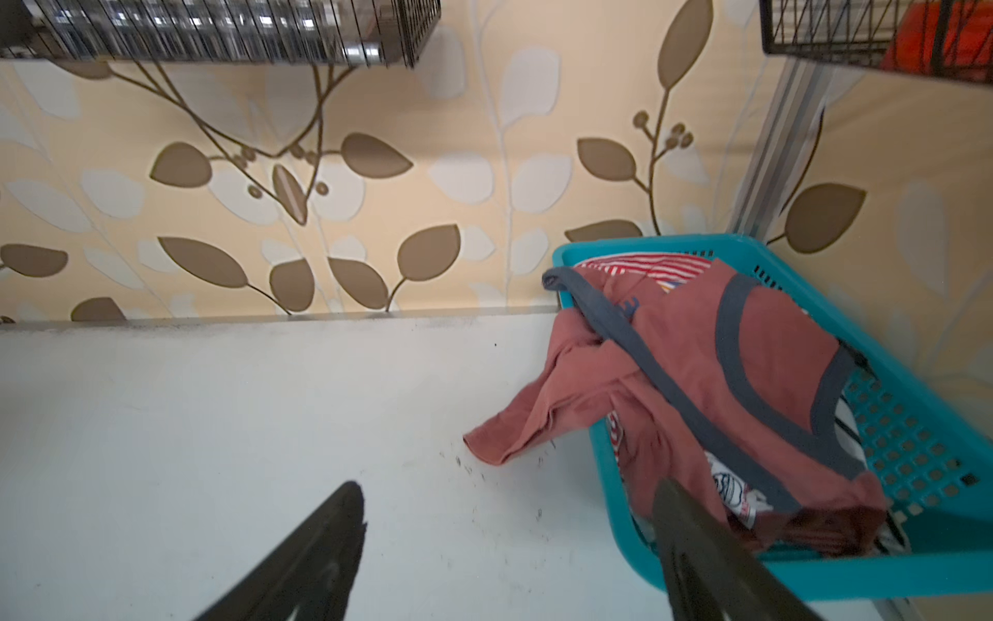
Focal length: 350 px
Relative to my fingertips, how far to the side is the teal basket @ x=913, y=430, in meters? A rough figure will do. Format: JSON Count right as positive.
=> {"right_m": 0.30}
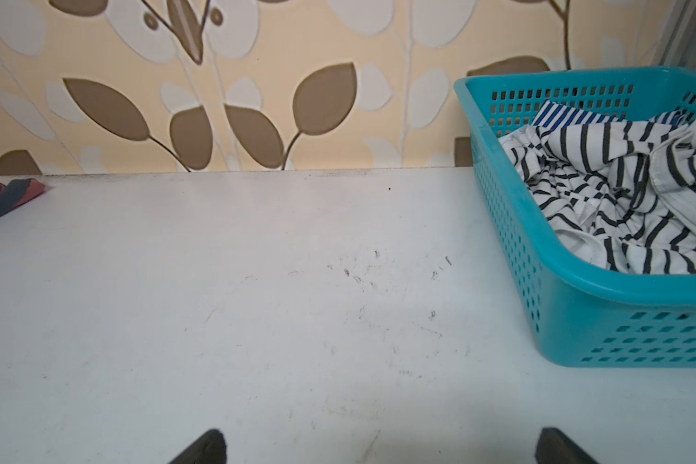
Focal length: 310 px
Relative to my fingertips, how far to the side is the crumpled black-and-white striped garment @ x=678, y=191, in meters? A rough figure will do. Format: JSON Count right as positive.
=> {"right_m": 0.26}
